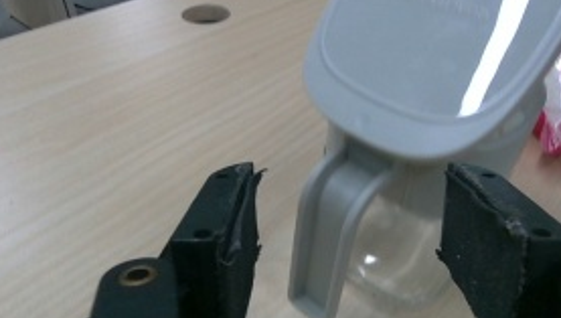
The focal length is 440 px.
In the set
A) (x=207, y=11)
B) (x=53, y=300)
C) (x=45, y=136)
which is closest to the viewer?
(x=53, y=300)

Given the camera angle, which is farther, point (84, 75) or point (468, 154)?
point (84, 75)

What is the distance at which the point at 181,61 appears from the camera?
384 mm

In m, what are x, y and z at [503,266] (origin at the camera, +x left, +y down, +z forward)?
(-0.039, 0.019, 0.074)

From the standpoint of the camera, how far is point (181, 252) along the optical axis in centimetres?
7.5

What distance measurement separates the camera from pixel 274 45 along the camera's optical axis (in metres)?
0.411

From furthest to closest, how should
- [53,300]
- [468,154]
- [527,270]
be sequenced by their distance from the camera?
1. [53,300]
2. [468,154]
3. [527,270]

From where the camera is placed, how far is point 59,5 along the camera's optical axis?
5.178ft

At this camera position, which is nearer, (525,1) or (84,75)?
(525,1)

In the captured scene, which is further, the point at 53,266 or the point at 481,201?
the point at 53,266

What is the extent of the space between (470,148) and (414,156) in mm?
17

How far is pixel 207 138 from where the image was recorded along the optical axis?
0.305m

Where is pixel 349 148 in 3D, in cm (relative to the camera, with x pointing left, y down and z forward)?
(-2.4, -0.3, 14.9)

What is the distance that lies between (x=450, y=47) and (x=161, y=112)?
23.5cm

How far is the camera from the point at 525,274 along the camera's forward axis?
0.224 feet

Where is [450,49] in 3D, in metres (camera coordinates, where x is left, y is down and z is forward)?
(-0.055, -0.036, 0.139)

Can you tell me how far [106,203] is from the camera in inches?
10.22

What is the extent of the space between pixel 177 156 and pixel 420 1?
0.189m

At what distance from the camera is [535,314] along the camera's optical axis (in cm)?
7.0

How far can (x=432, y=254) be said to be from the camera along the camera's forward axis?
0.231m

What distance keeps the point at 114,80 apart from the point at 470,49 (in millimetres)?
297

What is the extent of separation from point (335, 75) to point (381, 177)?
0.038 m

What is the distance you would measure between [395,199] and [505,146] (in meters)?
0.043
